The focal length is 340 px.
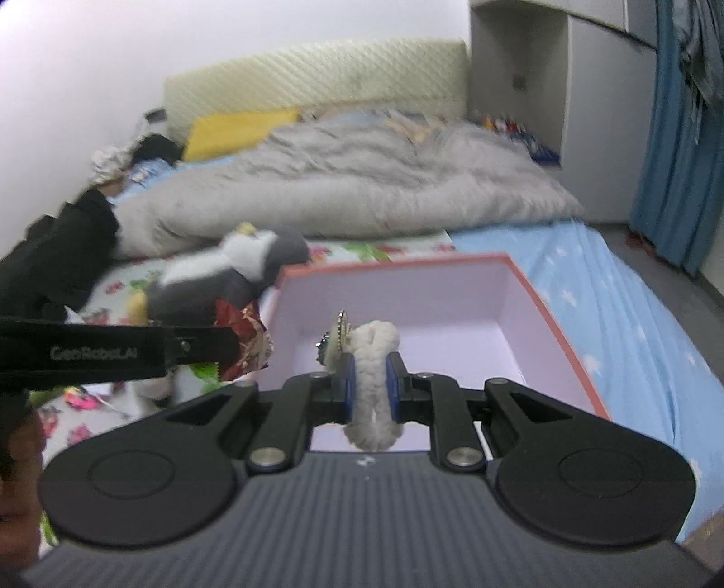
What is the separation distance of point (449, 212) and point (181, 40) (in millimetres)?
2028

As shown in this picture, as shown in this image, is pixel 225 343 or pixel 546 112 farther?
pixel 546 112

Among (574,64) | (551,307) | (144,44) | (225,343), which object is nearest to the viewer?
(225,343)

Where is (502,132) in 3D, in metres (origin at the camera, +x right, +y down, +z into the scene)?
(0.778, -0.858, 1.692)

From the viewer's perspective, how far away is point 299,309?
0.464 m

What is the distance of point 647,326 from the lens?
1.360 feet

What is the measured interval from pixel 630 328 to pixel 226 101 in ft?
6.868

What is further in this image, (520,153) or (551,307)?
(520,153)

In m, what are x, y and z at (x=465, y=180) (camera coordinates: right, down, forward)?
(0.243, -0.248, 0.776)

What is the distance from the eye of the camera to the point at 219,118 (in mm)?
1650

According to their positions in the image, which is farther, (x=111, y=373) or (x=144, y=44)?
(x=144, y=44)

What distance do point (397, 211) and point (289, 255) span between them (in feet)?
0.892

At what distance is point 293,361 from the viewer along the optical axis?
431 mm

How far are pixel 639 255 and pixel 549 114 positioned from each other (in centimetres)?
103.5

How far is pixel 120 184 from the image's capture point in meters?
1.441

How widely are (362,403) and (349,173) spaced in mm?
808

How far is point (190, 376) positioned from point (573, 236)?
32.79 inches

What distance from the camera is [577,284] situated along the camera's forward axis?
21.49 inches

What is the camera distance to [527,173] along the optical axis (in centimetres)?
87.6

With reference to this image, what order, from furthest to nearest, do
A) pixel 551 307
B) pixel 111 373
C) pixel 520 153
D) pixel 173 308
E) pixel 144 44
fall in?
pixel 144 44 > pixel 520 153 > pixel 551 307 > pixel 173 308 > pixel 111 373

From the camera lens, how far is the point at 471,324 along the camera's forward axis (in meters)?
0.486

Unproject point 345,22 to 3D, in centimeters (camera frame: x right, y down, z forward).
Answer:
(-12.4, -148.0, 149.8)

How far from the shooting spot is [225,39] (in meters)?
1.487
